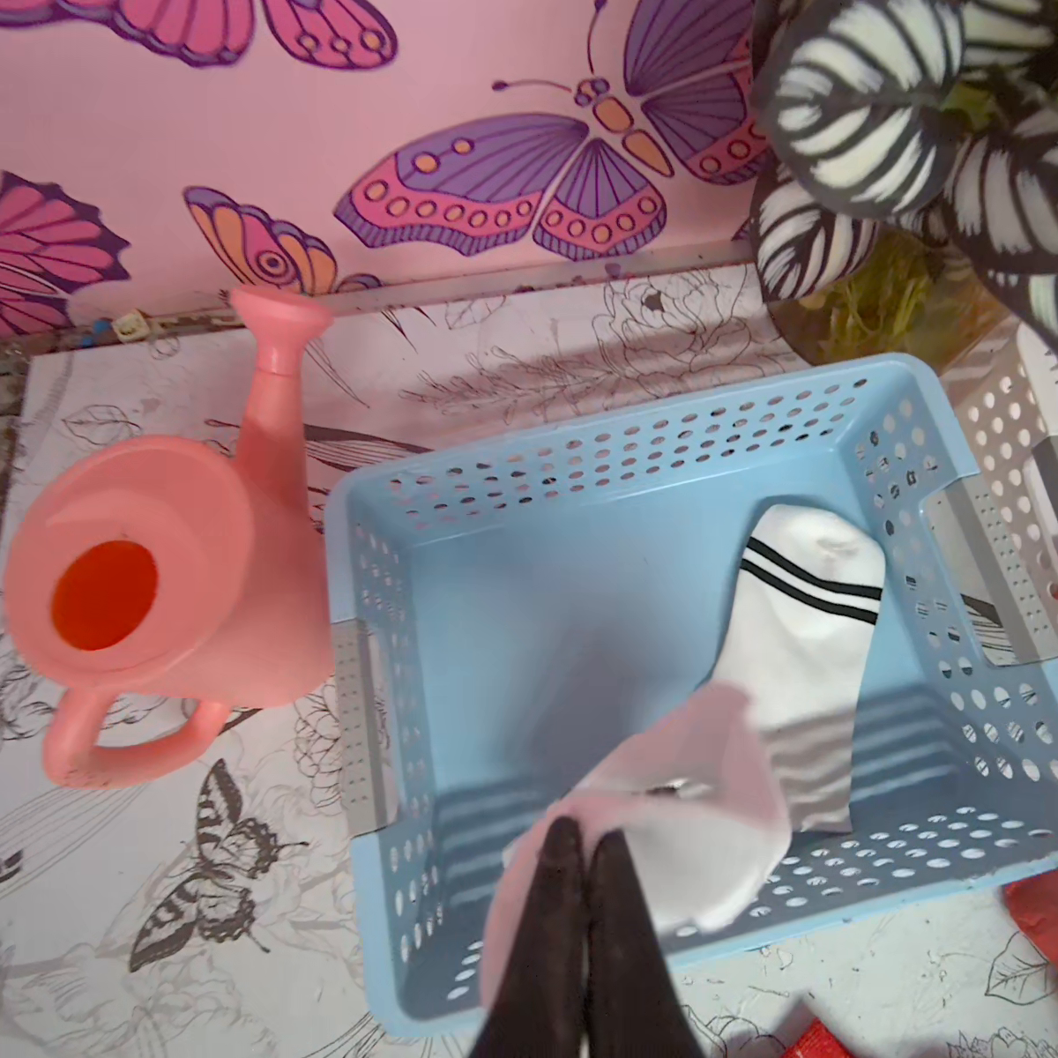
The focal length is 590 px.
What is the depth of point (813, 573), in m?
0.328
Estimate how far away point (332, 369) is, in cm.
38.8
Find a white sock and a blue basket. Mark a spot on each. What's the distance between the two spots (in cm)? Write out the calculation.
White sock: at (814, 570), depth ≈ 32.9 cm
Blue basket: at (532, 560), depth ≈ 34.4 cm
Offset in the image plane ≈ 15.8 cm
Depth offset = 34.4 − 32.9 = 1.5 cm
Total distance = √(offset in the image plane² + depth offset²) = √(15.8² + 1.5²) = 15.9 cm
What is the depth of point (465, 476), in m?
0.293
